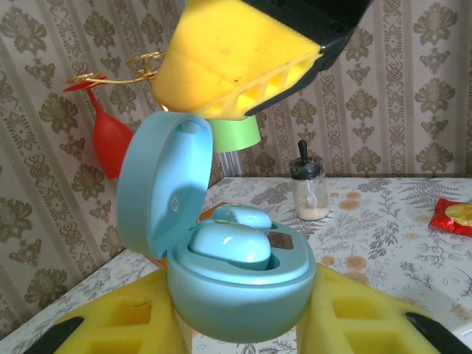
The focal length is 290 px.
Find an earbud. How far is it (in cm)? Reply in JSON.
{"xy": [237, 243], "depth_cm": 6.8}
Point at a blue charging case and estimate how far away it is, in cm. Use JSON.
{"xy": [230, 302], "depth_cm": 5.9}
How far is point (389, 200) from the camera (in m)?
0.548
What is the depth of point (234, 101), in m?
0.102
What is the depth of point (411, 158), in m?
0.646
